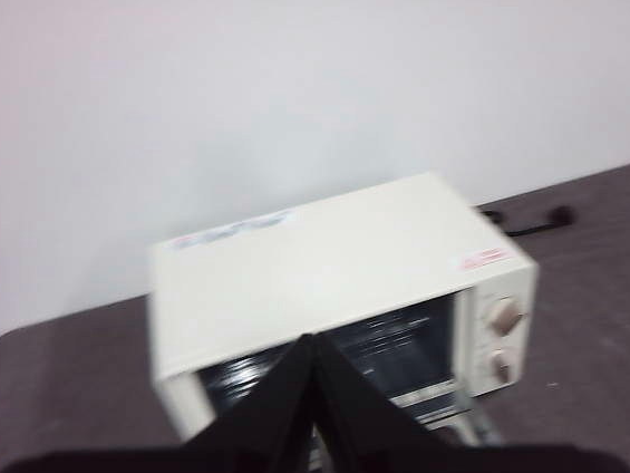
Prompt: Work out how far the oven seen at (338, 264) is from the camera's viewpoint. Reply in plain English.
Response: The oven seen at (338, 264) sits about 0.517 m away.

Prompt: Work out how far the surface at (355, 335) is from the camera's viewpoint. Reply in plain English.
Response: The surface at (355, 335) sits about 0.648 m away.

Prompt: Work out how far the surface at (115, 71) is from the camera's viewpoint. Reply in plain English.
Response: The surface at (115, 71) sits about 0.654 m away.

